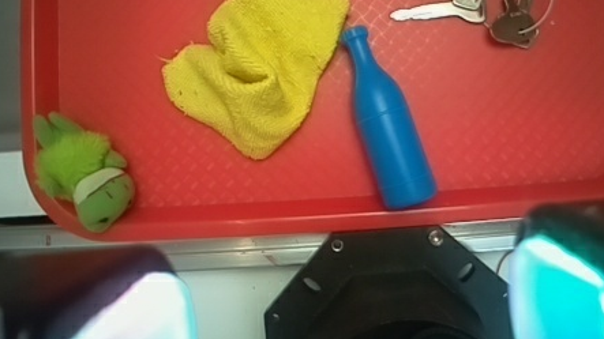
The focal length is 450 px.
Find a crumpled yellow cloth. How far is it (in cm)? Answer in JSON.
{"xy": [259, 60], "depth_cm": 23.8}
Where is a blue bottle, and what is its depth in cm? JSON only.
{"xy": [389, 121], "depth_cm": 25.3}
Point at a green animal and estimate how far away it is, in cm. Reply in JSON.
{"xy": [81, 172], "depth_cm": 24.9}
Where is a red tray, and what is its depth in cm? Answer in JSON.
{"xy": [584, 149], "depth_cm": 28.7}
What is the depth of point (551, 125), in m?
0.288
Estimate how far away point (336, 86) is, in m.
0.282
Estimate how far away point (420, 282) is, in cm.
24.0
